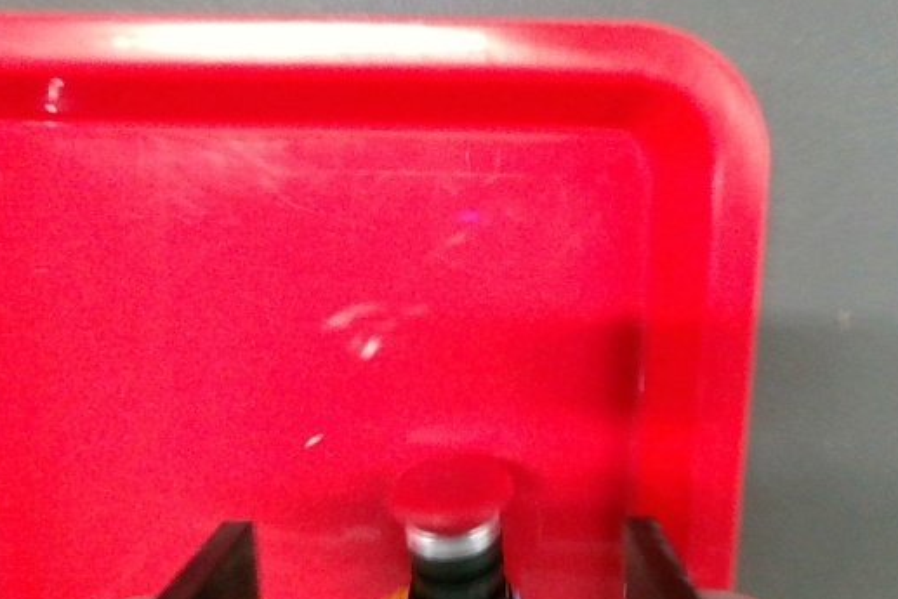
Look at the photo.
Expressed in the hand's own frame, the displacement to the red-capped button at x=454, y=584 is zero centimetres to the right, two centimetres down and three centimetres forward.
